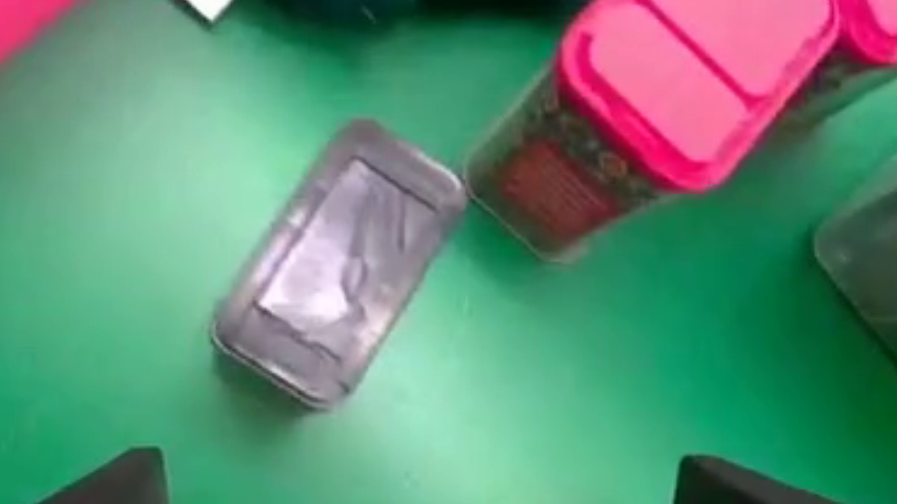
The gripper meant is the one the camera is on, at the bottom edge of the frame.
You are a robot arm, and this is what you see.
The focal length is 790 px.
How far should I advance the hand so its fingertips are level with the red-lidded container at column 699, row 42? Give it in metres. That'd be 0.093 m.
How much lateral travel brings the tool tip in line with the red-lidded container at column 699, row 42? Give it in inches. For the red-lidded container at column 699, row 42: 2.6 in right.
